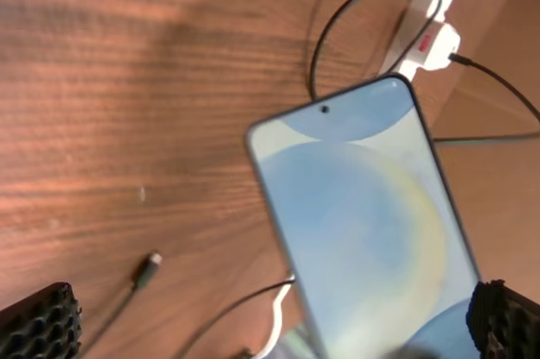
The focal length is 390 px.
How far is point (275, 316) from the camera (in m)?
0.666
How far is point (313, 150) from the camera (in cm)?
16.3
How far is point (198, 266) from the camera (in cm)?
36.9
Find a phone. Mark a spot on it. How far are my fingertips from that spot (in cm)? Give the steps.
Where the fingertips would meet: at (263, 305), depth ≈ 9.5 cm
Phone: at (365, 216), depth ≈ 16.2 cm
Ahead = object depth - fingertip depth = 16.2 - 9.5 = 6.7 cm
Right of the fingertips ≈ 4.2 cm
Down from the fingertips ≈ -1.3 cm
Straight-line distance = √(ahead² + right² + down²) = √(6.7² + 4.2² + (-1.3)²) = 8.0 cm
